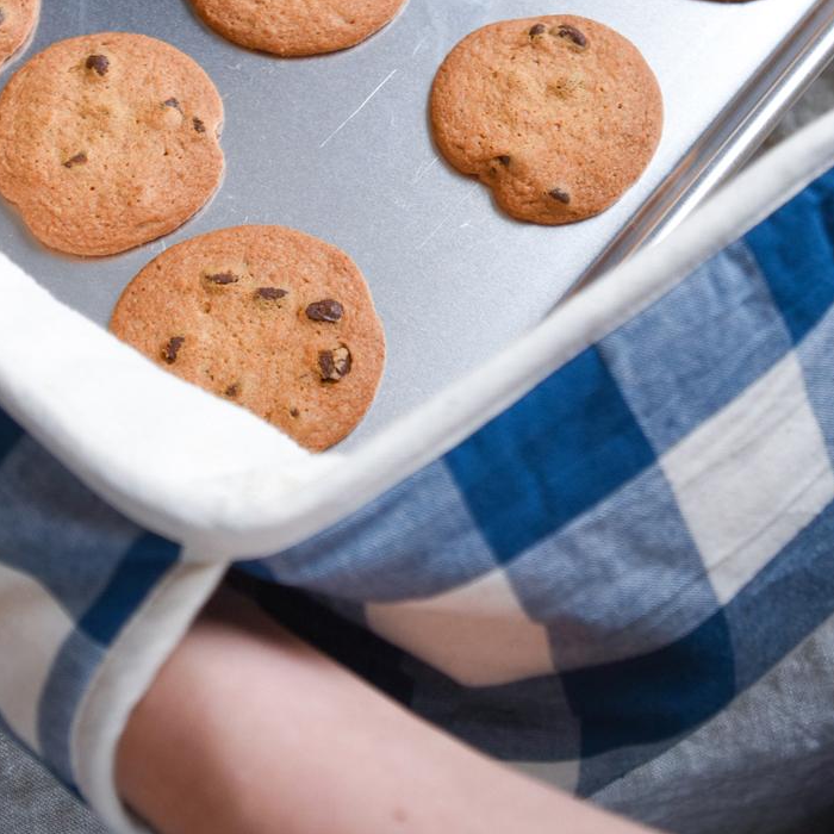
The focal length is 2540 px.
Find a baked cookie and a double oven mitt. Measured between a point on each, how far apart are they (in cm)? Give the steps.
Baked cookie: at (261, 327), depth ≈ 77.7 cm
Double oven mitt: at (724, 323), depth ≈ 66.1 cm
Offset in the image plane ≈ 13.3 cm
Depth offset = 77.7 - 66.1 = 11.6 cm
Distance = √(offset in the image plane² + depth offset²) = √(13.3² + 11.6²) = 17.6 cm
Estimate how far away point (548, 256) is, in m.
0.803
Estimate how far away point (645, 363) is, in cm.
65.6
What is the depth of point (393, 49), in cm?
84.0
